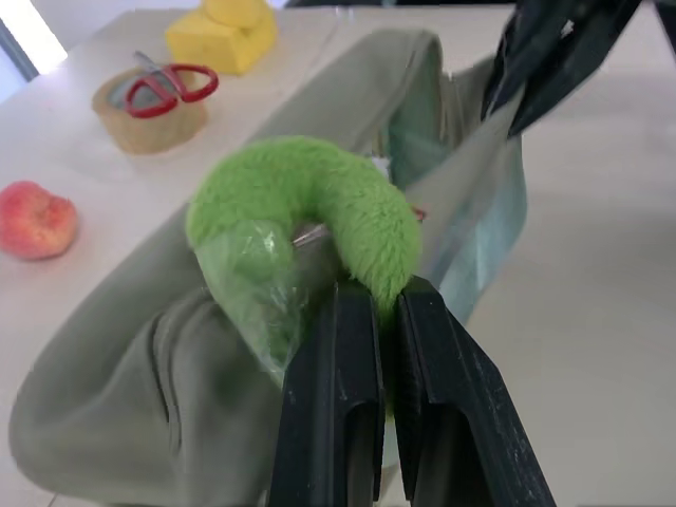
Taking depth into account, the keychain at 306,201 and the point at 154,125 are 35.6 centimetres apart.
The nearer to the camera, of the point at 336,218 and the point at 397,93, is the point at 336,218.
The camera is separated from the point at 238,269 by 8.9 centimetres.
